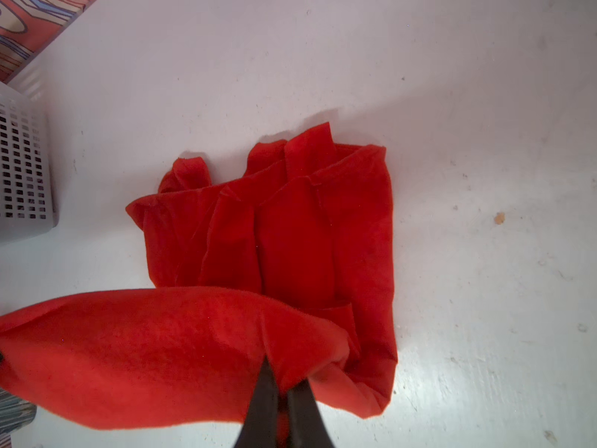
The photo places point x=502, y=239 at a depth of 18.7 centimeters.
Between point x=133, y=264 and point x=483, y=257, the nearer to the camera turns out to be point x=483, y=257.
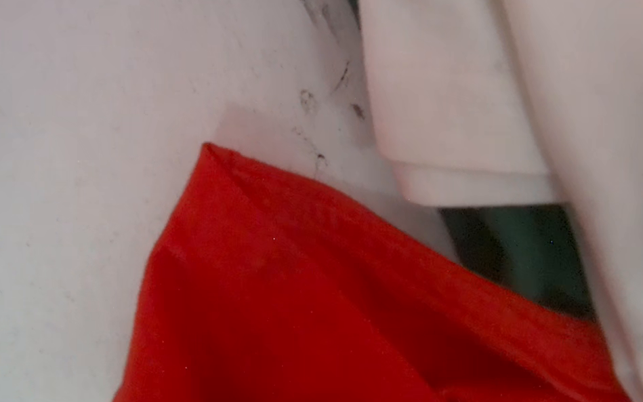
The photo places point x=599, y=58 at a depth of 8.6 centimeters.
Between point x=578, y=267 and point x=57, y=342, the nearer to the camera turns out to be point x=578, y=267.
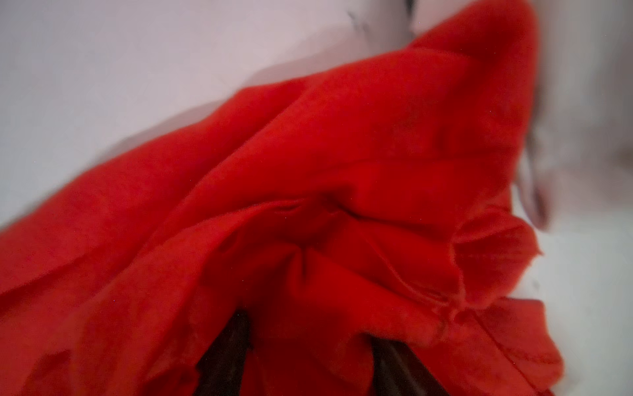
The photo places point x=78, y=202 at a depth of 8.2 centimeters.
